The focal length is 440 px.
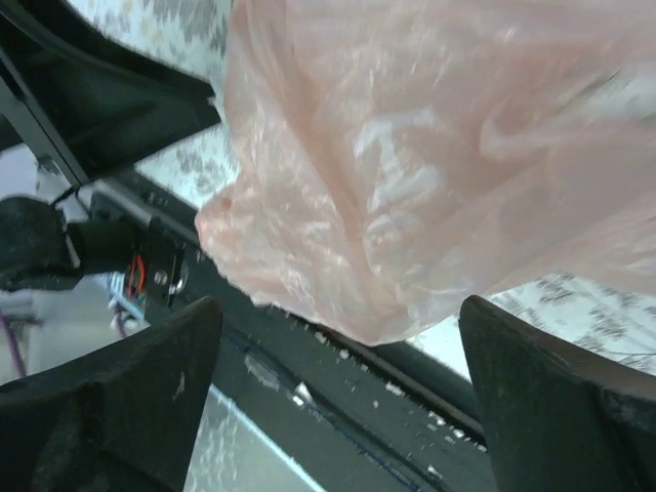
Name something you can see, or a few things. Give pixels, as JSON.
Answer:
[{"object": "bag", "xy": [478, 154]}]

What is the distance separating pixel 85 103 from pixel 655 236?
294 mm

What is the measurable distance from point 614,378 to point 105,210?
23.29 inches

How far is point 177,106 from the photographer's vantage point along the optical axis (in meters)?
0.247

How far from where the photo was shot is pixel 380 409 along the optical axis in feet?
1.053

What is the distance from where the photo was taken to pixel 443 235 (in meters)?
0.215

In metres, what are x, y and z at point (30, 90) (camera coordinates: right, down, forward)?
(-0.142, -0.074, 0.215)

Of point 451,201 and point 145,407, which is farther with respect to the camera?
point 451,201

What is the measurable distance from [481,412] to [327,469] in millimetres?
270

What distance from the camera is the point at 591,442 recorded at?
69 millimetres

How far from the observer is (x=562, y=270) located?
23.8 cm

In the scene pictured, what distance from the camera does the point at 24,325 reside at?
772 millimetres

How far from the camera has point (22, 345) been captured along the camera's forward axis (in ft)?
2.663

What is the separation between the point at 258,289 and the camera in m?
0.285

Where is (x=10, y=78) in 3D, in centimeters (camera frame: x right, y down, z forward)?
(-15.1, -8.0, 21.5)

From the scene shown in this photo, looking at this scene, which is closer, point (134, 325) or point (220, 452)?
point (220, 452)

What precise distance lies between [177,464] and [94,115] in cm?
19.4

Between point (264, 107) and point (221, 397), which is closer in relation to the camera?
point (264, 107)
